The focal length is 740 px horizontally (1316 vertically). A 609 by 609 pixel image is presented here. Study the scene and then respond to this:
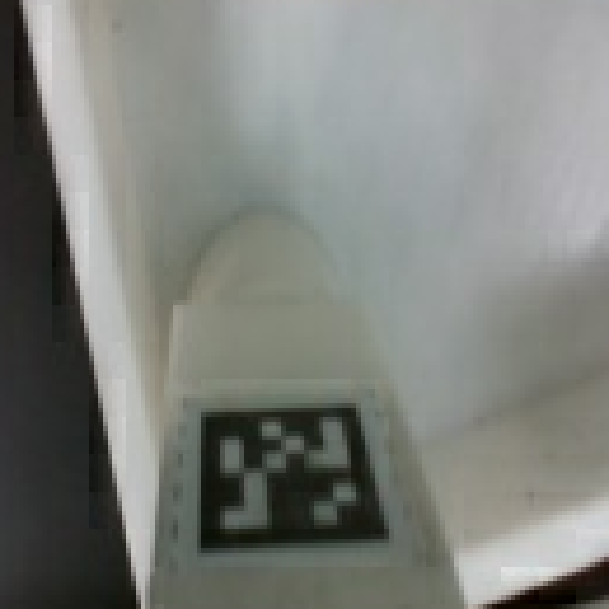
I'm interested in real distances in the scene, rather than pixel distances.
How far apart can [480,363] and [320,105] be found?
0.131 feet

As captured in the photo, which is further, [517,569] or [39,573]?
[39,573]

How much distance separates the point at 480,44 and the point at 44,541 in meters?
0.103

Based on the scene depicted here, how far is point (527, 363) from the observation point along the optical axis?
0.473 feet

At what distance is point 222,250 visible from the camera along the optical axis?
13.6 cm

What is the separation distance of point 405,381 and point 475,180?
2.7 cm

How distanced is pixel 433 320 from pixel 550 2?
0.039 metres

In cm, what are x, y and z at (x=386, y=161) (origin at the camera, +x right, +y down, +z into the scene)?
(1.6, -1.5, 14.4)

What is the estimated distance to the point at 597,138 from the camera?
148mm

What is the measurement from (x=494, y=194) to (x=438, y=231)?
11 mm

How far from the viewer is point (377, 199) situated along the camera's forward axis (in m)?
0.145

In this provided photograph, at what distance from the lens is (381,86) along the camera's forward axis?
0.141 m

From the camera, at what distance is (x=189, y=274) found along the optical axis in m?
0.142

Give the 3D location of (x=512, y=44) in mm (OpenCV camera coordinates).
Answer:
(38, -27, 143)

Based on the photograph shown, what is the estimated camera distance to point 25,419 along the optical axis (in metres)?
0.146

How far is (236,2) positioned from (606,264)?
79mm

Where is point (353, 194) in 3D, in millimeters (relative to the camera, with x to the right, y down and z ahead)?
(9, -12, 145)

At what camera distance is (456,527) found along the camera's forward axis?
134mm

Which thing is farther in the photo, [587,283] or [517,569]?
[587,283]

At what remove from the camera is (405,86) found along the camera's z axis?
0.466 ft
